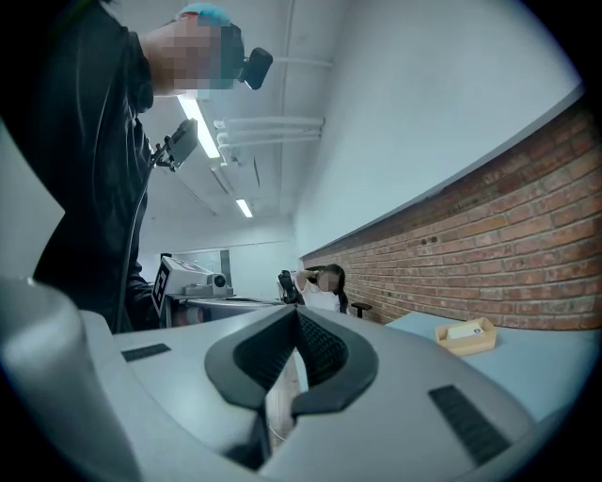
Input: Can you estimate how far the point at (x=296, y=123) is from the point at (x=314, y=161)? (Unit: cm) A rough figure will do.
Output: It's about 67 centimeters.
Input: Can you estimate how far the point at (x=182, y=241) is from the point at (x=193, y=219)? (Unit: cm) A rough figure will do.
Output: It's about 84 centimeters.
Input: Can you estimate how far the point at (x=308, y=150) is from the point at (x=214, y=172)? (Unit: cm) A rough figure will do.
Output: It's about 164 centimeters.
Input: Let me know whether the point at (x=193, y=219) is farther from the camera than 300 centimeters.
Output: yes
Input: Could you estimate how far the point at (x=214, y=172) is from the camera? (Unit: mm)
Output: Somewhere near 2051 millimeters.
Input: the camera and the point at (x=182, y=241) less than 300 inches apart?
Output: yes
